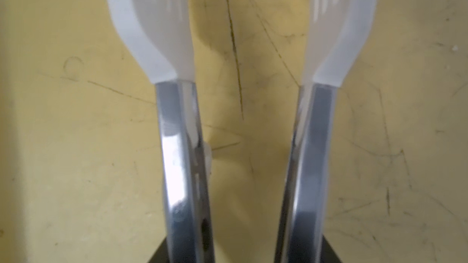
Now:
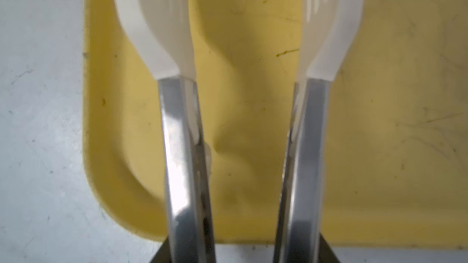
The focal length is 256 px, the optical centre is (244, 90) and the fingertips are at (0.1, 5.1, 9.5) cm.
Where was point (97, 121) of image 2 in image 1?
out of view
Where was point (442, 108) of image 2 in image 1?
[358, 197]
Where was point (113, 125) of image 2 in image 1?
[16, 251]
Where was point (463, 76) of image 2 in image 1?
[377, 162]
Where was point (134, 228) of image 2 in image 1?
out of view
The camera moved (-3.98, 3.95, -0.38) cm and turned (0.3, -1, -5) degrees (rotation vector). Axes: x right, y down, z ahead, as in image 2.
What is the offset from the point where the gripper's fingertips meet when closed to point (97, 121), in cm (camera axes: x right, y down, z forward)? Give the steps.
In image 1: out of view, so can't triangulate
Depth by eye ≈ 10.7 cm
Right of the camera = (x - centre x) · depth / focal length = (97 - 244) · 10.7 / 256 = -6.1 cm
Down from the camera = (y - centre y) · depth / focal length = (121 - 90) · 10.7 / 256 = 1.3 cm
From the fingertips = (right, down, depth) - fingertips = (-6.1, 1.3, 10.7) - (0.1, 5.1, 9.5) = (-6.2, -3.8, 1.2) cm
Between the fingers? no
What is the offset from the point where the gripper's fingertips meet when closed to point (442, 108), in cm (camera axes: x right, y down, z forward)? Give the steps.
In image 1: (358, 197)
Lens distortion: small
Without the rotation = (358, 197) rotated by (-0.3, 1, 5) degrees = (354, 209)
Shift in y = 209 - 108 = 101 px
Pixels from centre = 209 - 90 = 119 px
Depth = (focal length · move down - pixels from centre · move ahead) / shift = (256 · 3.95 - 119 · (-0.38)) / 101 = (1011.2 - (-45.22)) / 101 = 1056.42 / 101 = 10.5 cm
Right of the camera = (x - centre x) · depth / focal length = (442 - 244) · 10.5 / 256 = 8.1 cm
Down from the camera = (y - centre y) · depth / focal length = (108 - 90) · 10.5 / 256 = 0.7 cm
From the fingertips = (right, down, depth) - fingertips = (8.1, 0.7, 10.5) - (0.1, 5.1, 9.5) = (8.0, -4.4, 1.0) cm
Between the fingers? no
